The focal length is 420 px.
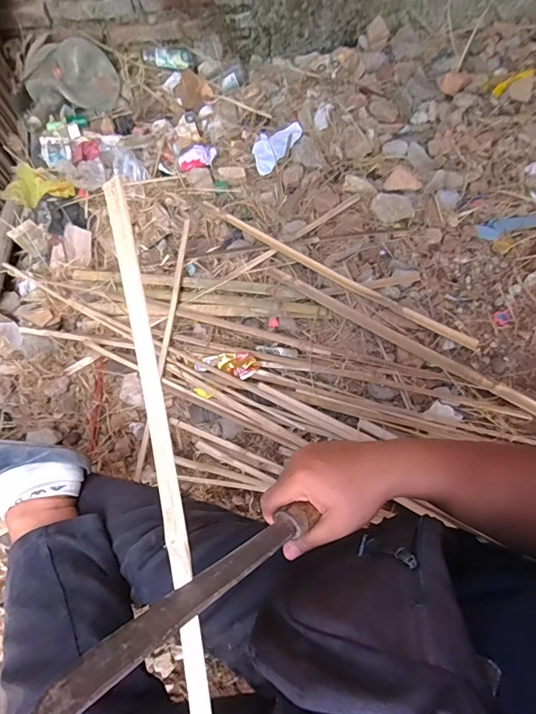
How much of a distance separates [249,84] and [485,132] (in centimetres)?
68.4

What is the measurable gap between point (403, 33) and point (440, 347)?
106.7 cm

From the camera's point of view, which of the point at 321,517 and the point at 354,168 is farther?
the point at 354,168

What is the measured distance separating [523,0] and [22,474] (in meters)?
1.888

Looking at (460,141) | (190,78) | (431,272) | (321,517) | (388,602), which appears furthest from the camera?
(190,78)

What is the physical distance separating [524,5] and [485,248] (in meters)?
0.972

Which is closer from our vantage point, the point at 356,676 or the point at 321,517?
the point at 356,676

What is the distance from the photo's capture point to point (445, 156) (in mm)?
1099

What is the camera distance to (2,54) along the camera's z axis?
1.279m

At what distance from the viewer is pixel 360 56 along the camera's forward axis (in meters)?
1.311

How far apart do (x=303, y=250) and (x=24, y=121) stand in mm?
912

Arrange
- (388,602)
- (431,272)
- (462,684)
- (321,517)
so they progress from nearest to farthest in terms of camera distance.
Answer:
1. (462,684)
2. (388,602)
3. (321,517)
4. (431,272)

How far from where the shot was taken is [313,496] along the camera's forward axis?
0.364 metres

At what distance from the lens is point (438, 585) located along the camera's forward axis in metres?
0.277

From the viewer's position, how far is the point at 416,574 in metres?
0.295

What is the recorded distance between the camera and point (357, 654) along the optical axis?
0.270 metres

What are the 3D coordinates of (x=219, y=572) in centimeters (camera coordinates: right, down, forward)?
(-3.7, 16.9, 31.6)

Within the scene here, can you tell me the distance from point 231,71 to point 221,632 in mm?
1440

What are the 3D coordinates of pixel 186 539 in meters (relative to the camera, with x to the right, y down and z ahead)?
(-0.063, 0.142, 0.318)

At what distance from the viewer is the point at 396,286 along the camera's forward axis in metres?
0.974

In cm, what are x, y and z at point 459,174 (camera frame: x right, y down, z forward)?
(46.6, -44.1, 102.4)

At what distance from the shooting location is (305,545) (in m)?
0.377
